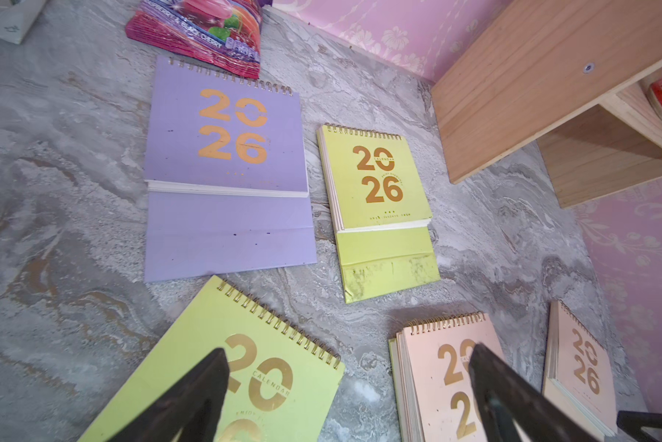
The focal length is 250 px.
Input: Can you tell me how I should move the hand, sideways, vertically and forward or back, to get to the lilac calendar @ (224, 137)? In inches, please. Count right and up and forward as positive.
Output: [-5.2, +1.6, +8.1]
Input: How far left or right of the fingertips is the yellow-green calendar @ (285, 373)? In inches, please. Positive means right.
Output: -2.3
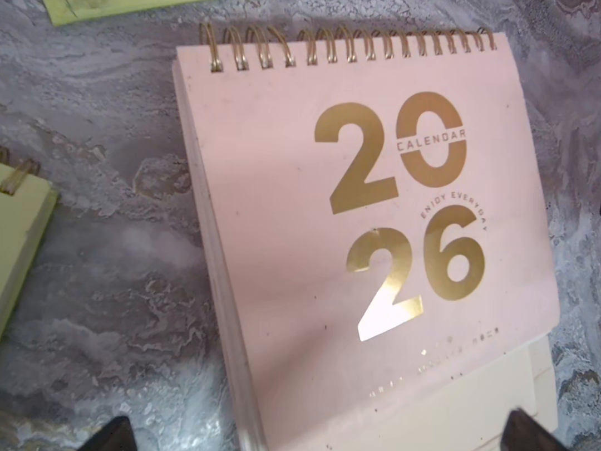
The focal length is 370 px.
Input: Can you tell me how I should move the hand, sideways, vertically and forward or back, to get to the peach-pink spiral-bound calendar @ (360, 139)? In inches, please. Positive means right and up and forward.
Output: [+0.6, +2.0, +2.9]
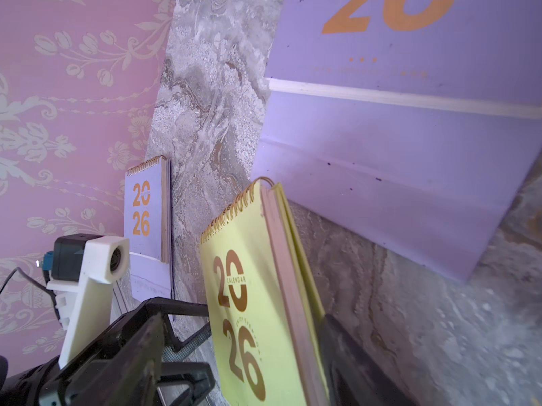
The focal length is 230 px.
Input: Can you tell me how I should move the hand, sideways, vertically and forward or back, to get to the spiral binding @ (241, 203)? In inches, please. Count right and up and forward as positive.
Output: [+0.0, +1.1, +2.0]
